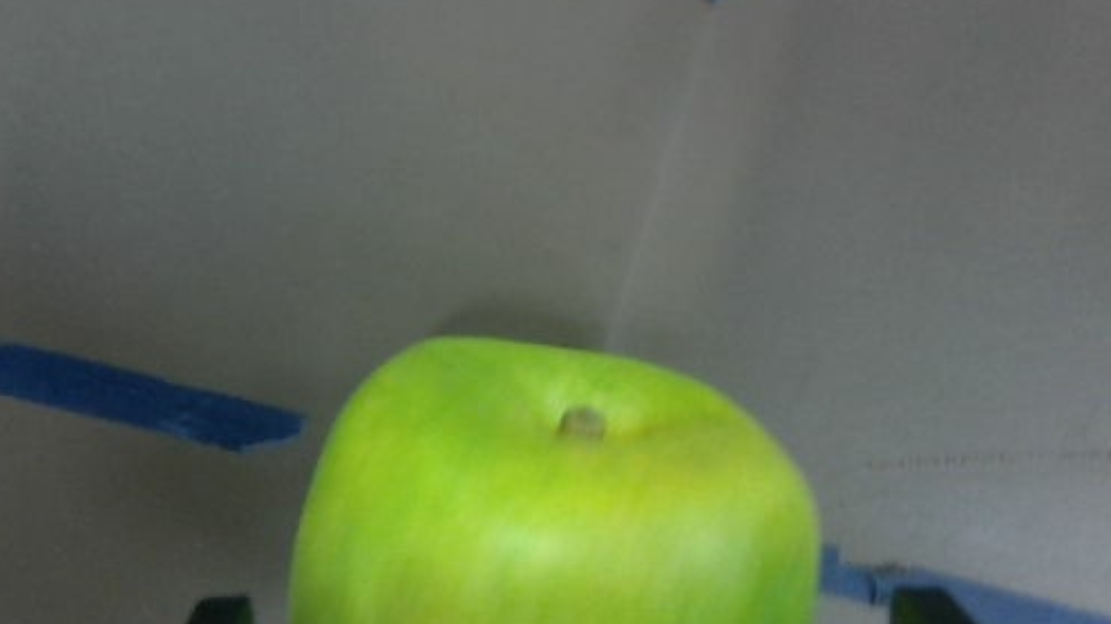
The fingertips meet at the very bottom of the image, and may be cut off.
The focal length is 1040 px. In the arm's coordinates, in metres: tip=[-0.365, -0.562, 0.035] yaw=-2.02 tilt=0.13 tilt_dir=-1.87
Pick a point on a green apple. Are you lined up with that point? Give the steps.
Green apple: pixel (559, 551)
Spot straight below the gripper: (564, 615)
Offset right in the picture ≈ -0.005 m
Offset up in the picture ≈ 0.019 m
Picture right, in the arm's axes = (cos(yaw), sin(yaw)) = (cos(-2.02), sin(-2.02)) = (-0.434, -0.901)
Picture up, in the arm's axes = (-sin(yaw), cos(yaw)) = (0.901, -0.434)
Move = offset right · picture right + offset up · picture up = -0.005 · (-0.434, -0.901) + 0.019 · (0.901, -0.434) = (0.019, -0.004) m
Goal = tip + move = (-0.365, -0.562) + (0.019, -0.004) = (-0.346, -0.566) m
Distance to move = √(0.019² + (-0.004)²) = 0.019 m
Lined up (within 0.02 m)? 0.019 < 0.02, so yes
